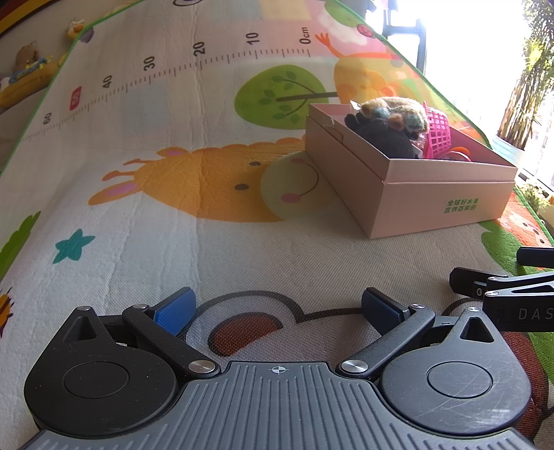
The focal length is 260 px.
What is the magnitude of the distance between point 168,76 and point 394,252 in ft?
1.508

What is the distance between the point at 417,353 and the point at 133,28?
67.4cm

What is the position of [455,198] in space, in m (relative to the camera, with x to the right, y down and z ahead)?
(0.156, -0.027, 0.187)

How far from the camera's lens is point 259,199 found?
248 mm

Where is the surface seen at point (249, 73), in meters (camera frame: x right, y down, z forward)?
(-0.049, -0.273, 0.396)

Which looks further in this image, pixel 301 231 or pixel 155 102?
pixel 155 102

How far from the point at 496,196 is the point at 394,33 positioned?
122.30 inches

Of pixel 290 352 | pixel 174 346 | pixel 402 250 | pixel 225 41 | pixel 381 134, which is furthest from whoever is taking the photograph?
pixel 225 41

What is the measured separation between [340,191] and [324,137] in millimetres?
68

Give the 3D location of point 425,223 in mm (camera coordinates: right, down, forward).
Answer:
(127, -4, 198)

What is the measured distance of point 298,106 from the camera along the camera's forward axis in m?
0.410

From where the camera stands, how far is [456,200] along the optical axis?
0.621 feet

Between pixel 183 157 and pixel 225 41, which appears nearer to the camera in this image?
pixel 183 157

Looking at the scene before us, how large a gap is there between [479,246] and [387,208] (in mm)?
113

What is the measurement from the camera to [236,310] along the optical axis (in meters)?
0.149

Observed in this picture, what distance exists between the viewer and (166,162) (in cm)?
31.4

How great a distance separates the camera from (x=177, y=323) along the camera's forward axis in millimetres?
111

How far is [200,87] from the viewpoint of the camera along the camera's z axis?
39.3 cm

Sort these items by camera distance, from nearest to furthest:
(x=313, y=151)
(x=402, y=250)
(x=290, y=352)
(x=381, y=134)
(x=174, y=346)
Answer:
(x=174, y=346), (x=290, y=352), (x=402, y=250), (x=381, y=134), (x=313, y=151)

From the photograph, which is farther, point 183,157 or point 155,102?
point 155,102

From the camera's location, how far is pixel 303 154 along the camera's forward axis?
33.6 centimetres

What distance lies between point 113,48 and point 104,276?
1.754 ft

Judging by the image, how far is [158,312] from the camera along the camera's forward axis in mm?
95
